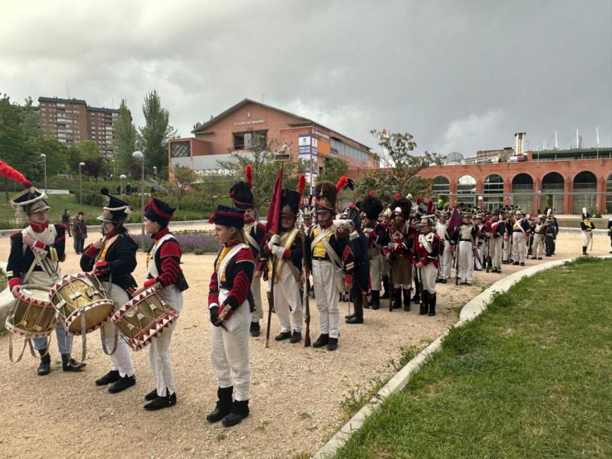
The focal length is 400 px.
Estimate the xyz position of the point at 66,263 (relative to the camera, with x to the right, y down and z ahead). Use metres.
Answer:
(-8.03, 1.14, 13.52)

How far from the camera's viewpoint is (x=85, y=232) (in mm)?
16656

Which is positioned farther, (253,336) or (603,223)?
(603,223)

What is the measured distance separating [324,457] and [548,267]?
37.5ft

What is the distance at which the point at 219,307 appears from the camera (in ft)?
12.5

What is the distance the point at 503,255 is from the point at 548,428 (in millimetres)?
12802

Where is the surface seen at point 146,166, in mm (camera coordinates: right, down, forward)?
(-26434, -10460, 66750)

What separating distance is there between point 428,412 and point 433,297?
159 inches

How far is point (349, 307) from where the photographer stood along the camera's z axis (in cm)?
784

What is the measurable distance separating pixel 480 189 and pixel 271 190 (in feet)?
110

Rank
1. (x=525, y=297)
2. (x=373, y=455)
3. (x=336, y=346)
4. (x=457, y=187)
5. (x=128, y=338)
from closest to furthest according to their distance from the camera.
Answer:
(x=373, y=455) → (x=128, y=338) → (x=336, y=346) → (x=525, y=297) → (x=457, y=187)

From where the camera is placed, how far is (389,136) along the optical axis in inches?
645

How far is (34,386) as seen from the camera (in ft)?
15.2

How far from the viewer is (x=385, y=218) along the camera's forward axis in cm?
886

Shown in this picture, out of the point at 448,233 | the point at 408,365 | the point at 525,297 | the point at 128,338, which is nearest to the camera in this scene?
the point at 128,338

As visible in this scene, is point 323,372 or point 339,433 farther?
point 323,372

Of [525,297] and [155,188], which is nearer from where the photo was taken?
[525,297]

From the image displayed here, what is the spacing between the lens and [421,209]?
10477mm

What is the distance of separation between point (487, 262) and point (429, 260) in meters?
6.43

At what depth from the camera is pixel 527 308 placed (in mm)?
7316

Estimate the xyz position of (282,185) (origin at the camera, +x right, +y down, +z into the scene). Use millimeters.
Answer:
(-356, -672, 6152)

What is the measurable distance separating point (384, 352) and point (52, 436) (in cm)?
394

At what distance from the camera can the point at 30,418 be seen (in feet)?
12.9
